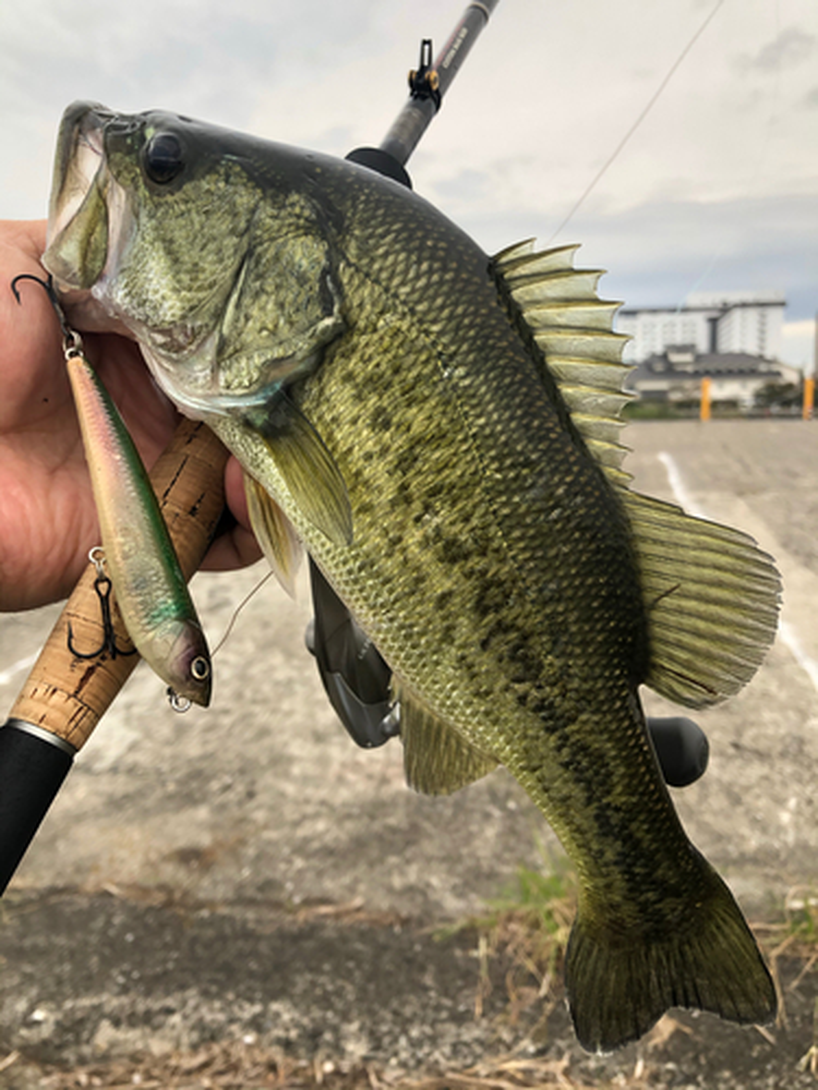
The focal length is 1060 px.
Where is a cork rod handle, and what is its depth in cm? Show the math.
Location: (103, 674)
Opposite edges: (42, 727), (217, 439)
Apparent span = √((217 - 42)² + (727 - 439)²) = 337 px
Physical span ≈ 9.0 cm
Depth = focal length × physical span / apparent span = 1060 × 9.0 / 337 = 28.3 cm
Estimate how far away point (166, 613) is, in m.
0.255
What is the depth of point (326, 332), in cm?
26.9
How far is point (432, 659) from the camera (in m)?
0.275
